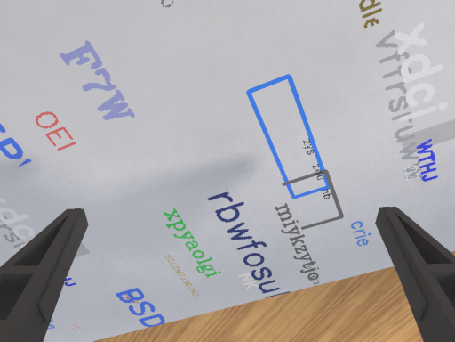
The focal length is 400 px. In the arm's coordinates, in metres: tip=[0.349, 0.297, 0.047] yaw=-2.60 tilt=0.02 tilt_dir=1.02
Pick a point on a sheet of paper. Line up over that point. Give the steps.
Sheet of paper: at (220, 145)
Spot straight below the gripper: (233, 127)
Error right in the picture ≈ -0.005 m
Error up in the picture ≈ -0.009 m
Picture right, in the arm's axes = (cos(yaw), sin(yaw)) = (cos(-2.60), sin(-2.60)) = (-0.857, -0.516)
Picture up, in the arm's axes = (-sin(yaw), cos(yaw)) = (0.516, -0.857)
Move = error right · picture right + error up · picture up = -0.005 · (-0.857, -0.516) + (-0.009) · (0.516, -0.857) = (0.000, 0.010) m
Goal = tip + move = (0.349, 0.297) + (0.000, 0.010) = (0.349, 0.307) m
Distance to move = √(0.000² + 0.010²) = 0.010 m
Lined up to begin with (within 0.02 m)? 0.010 < 0.02, so yes
